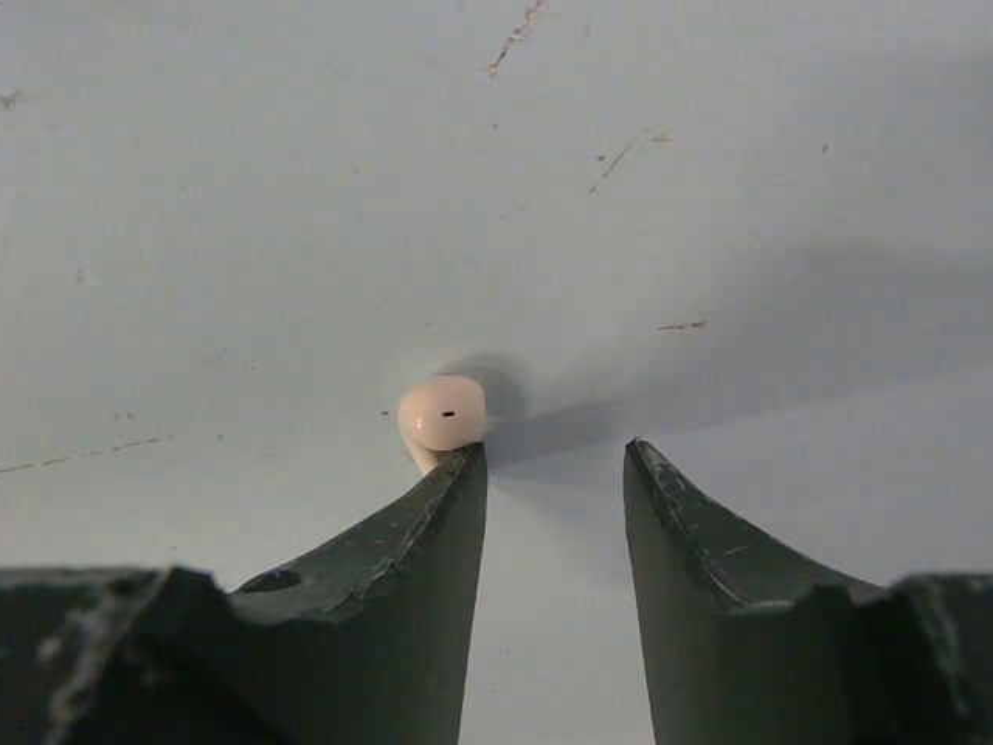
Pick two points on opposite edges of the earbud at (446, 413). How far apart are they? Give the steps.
Actual span ≈ 2.0 cm
Opposite edges: (404, 440), (483, 390)
Apparent span = √((483 - 404)² + (440 - 390)²) = 93 px
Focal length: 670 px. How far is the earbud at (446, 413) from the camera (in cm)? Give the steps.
Distance = focal length × actual span / apparent span = 670 × 2.0 / 93 = 14.4 cm
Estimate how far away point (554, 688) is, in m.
0.19
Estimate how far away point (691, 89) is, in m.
0.12
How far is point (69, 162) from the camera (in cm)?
11.1
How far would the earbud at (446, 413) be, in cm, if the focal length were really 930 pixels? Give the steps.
Distance = focal length × actual span / apparent span = 930 × 2.0 / 93 = 20.0 cm
